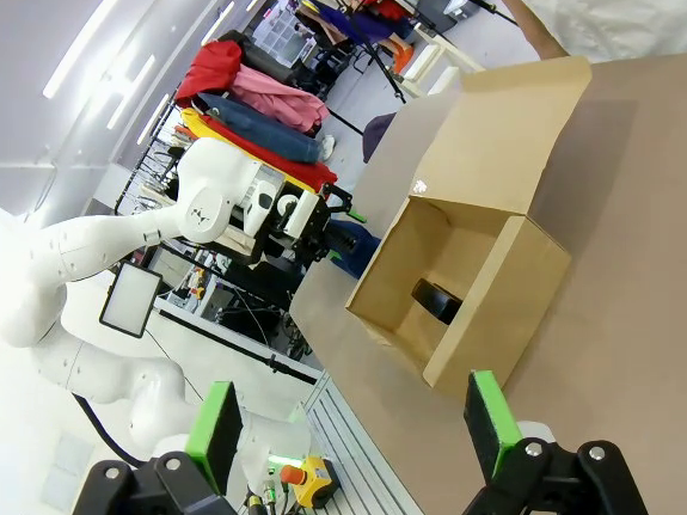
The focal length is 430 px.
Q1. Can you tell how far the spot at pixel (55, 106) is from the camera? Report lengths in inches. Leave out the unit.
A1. 107.7

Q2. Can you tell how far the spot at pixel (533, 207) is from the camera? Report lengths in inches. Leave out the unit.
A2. 19.1

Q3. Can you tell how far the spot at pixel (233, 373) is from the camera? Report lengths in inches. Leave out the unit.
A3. 48.0

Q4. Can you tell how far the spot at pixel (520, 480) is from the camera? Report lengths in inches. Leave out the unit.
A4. 3.3

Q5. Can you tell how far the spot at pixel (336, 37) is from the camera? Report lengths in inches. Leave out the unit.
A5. 173.6

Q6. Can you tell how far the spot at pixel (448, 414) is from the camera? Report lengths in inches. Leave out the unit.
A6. 17.7

